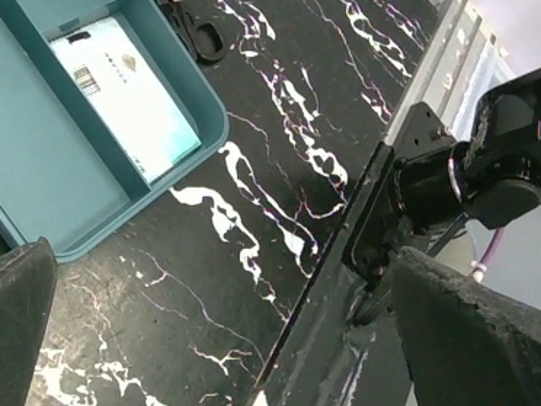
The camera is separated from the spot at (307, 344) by 39 cm.
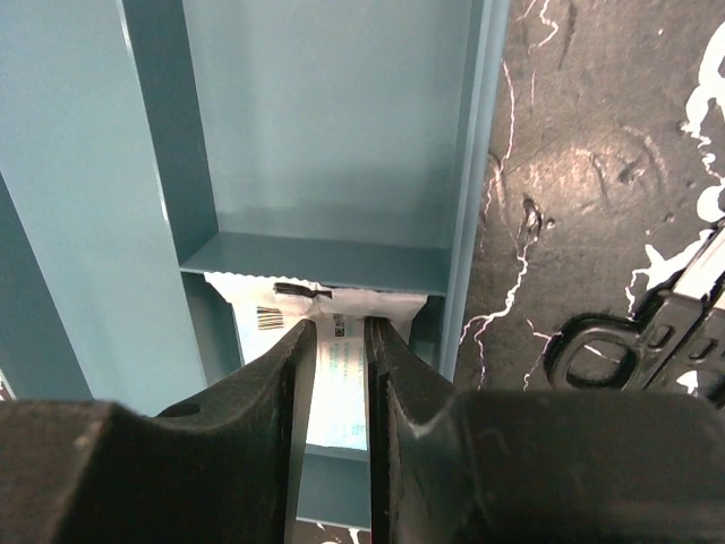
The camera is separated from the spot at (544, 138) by 12 cm.
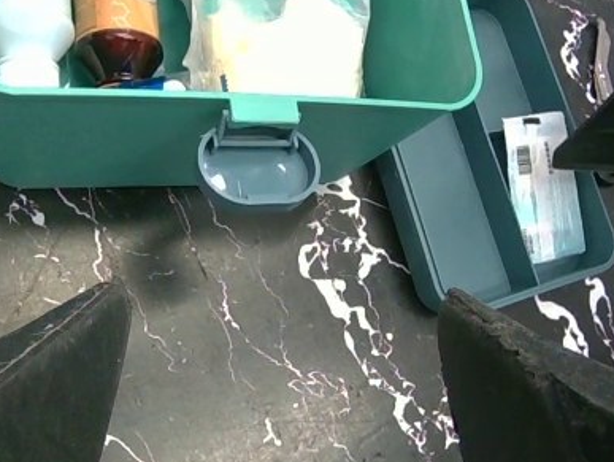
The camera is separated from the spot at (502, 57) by 46 cm.
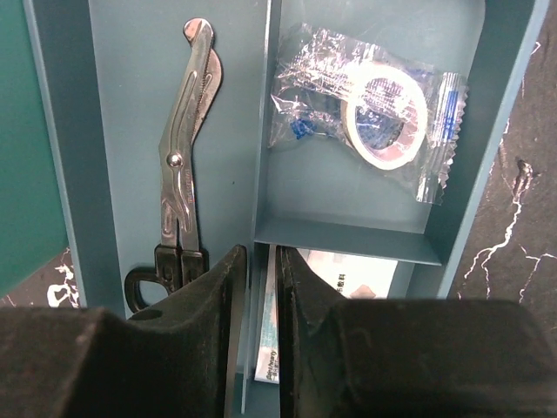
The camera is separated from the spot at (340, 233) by 14 cm.
